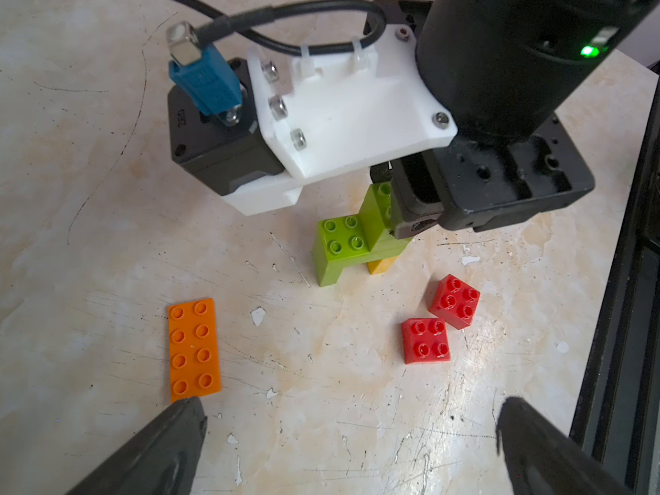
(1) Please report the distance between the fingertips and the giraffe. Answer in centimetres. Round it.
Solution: 14 cm
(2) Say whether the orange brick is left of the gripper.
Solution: Yes
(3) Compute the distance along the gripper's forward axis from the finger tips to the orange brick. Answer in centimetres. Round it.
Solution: 11 cm
